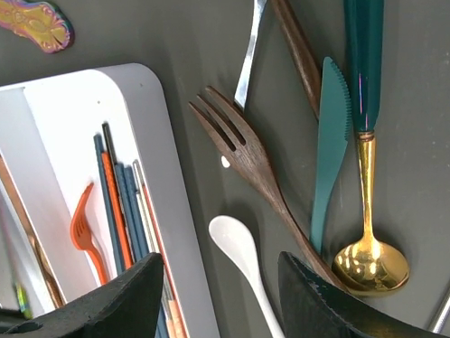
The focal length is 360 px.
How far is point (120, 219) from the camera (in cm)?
24.1
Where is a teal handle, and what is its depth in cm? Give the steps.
Position in the image: (364, 4)
Edges: (349, 61), (380, 61)
Apparent size = 380 - 349 = 31 px
True size ≈ 1.3 cm
Depth = focal length × true size / apparent size = 360 × 1.3 / 31 = 15.1 cm
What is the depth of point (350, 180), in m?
0.181
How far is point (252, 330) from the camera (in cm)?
25.4
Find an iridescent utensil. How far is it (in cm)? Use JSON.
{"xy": [36, 22], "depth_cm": 20.0}
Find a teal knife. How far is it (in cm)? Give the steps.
Position in the image: (335, 101)
Edges: (317, 154), (344, 156)
Apparent size = √((344 - 317)² + (156 - 154)²) = 27 px
True size ≈ 1.2 cm
Depth = focal length × true size / apparent size = 360 × 1.2 / 27 = 16.0 cm
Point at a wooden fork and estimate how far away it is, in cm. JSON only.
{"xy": [233, 136], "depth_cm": 18.4}
